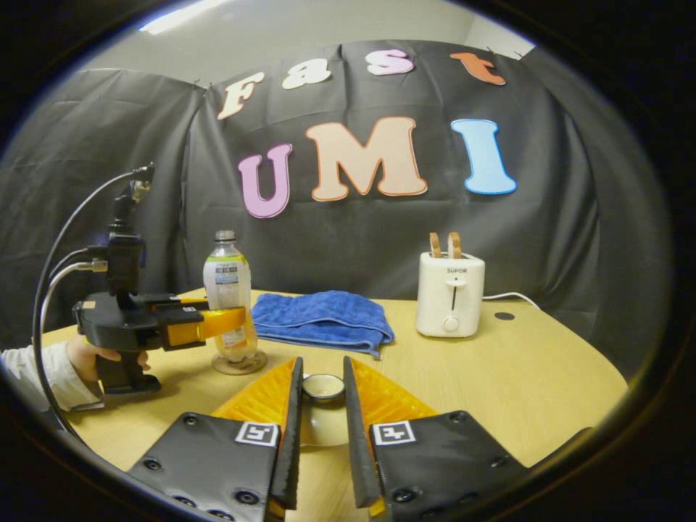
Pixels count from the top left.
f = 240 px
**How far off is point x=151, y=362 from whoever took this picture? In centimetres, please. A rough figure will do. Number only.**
26

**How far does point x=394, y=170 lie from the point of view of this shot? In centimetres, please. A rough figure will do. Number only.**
68

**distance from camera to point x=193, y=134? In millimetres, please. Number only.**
878

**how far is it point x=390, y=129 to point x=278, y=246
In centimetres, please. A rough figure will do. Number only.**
62

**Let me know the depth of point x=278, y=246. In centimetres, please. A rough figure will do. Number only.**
83

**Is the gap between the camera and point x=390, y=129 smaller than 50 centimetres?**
No.

